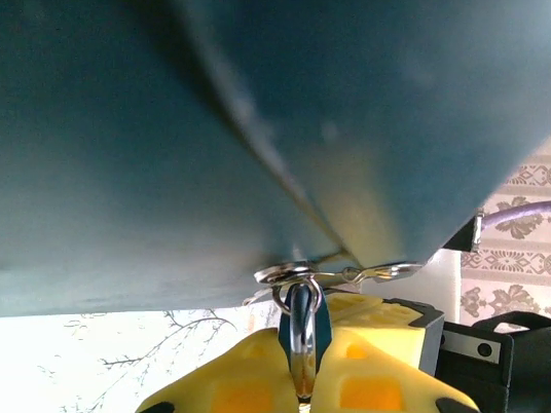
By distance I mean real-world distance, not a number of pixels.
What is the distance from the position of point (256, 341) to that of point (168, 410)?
0.086 feet

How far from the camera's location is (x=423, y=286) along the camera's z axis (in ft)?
0.659

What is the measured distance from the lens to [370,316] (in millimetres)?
140

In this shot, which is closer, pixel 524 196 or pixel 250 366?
pixel 250 366

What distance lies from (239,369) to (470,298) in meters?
0.648

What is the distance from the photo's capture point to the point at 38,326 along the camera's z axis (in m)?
0.122

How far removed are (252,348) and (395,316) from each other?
0.259ft

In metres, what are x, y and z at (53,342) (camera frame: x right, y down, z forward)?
(-0.069, 0.043, 0.128)

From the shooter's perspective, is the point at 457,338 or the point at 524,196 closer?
the point at 457,338

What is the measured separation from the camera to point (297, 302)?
90 millimetres

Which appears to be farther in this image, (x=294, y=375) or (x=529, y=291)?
(x=529, y=291)

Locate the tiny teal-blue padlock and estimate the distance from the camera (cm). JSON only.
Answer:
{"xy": [304, 339], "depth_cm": 8.3}

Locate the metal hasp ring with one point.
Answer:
[298,272]

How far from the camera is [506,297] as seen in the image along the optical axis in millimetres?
611

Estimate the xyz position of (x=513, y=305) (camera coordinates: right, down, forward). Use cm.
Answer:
(37.5, 15.6, 60.7)

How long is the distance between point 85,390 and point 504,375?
6.53 inches

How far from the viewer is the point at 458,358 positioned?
175 millimetres

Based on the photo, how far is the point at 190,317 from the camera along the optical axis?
21.2 cm

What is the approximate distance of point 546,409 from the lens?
0.663 ft
